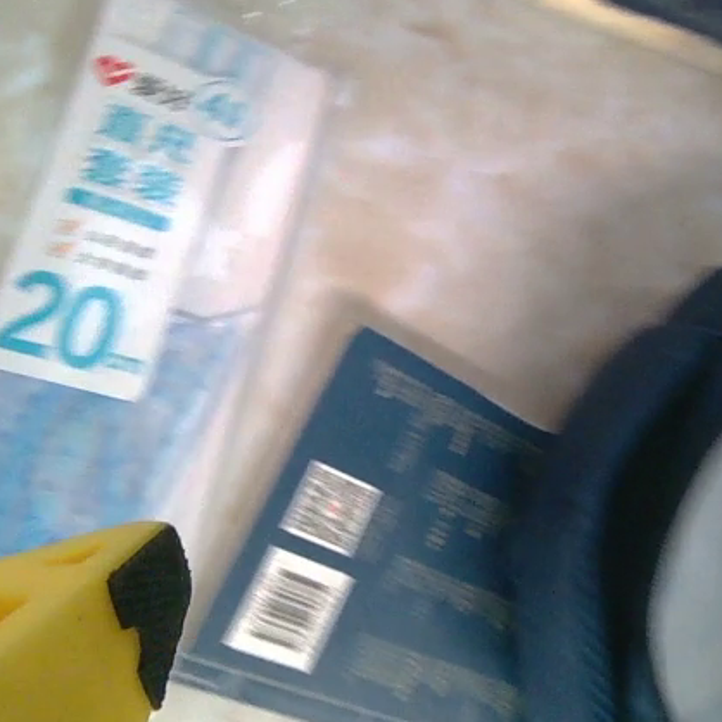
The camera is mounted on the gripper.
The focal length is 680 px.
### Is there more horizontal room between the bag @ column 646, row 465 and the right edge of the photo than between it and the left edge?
no

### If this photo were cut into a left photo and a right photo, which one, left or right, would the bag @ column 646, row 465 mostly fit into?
right

